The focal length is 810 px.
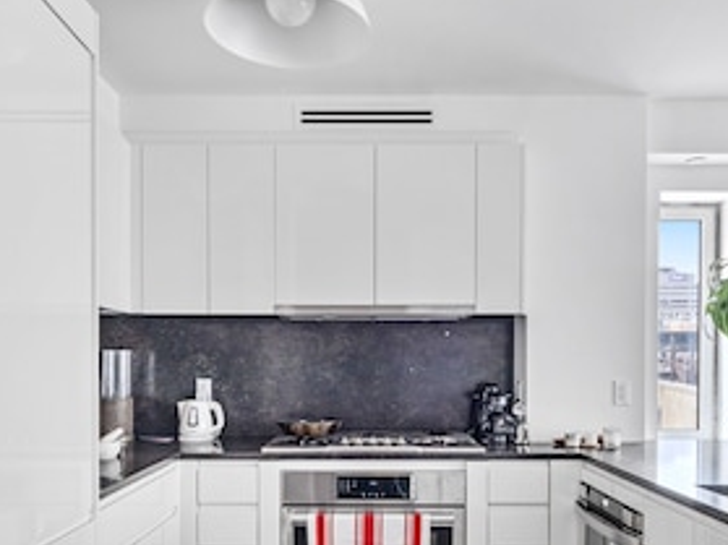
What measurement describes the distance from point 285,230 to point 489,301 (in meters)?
0.98

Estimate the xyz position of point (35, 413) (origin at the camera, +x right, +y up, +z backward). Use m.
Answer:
(-0.71, -0.31, -1.72)

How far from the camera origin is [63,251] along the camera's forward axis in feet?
6.42

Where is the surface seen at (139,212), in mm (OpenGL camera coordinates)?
(-1024, 259, -3742)

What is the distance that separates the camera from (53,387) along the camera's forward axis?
1841 mm

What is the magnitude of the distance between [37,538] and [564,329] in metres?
2.75

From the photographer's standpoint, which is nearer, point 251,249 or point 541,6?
point 541,6

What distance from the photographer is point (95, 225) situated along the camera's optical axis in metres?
2.21

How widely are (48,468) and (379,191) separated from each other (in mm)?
2246

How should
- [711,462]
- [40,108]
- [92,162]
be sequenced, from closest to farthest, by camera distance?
[40,108] → [92,162] → [711,462]

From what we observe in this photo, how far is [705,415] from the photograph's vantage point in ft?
13.7

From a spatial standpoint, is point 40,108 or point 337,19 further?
point 337,19

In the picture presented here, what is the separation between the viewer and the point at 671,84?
384 cm

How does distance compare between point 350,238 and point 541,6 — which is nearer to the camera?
point 541,6

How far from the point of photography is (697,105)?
4060mm

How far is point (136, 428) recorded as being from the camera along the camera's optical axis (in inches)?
155

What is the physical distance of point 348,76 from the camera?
3698 millimetres

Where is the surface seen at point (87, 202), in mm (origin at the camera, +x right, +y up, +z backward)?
(-725, 176, -2152)

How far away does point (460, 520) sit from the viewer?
10.6 ft

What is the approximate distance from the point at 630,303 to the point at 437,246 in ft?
3.25

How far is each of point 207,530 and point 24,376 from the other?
177 cm

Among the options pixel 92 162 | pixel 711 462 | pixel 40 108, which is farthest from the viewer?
pixel 711 462

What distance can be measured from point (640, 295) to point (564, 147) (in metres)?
0.79
